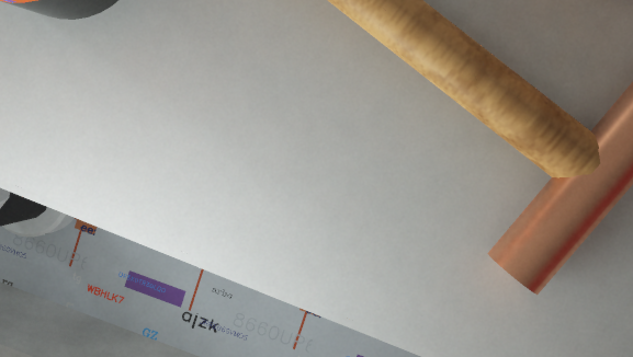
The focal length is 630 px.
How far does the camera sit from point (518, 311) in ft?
0.92

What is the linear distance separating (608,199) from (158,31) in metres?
0.21

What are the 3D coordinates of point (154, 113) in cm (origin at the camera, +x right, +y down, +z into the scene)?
(-7.6, -3.1, 29.8)

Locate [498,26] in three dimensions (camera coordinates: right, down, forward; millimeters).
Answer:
(81, -67, 273)

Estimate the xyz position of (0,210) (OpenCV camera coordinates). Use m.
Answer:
(-0.303, 0.031, 0.614)

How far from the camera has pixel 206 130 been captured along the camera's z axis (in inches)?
11.61

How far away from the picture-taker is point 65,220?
2.330ft

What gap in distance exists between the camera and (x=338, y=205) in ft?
0.95

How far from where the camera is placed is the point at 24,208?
655 millimetres

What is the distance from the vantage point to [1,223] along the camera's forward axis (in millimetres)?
636

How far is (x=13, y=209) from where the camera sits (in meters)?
0.64

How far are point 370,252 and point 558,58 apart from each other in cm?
12.1

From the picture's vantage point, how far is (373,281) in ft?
0.95

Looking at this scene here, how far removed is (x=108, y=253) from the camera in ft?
2.40
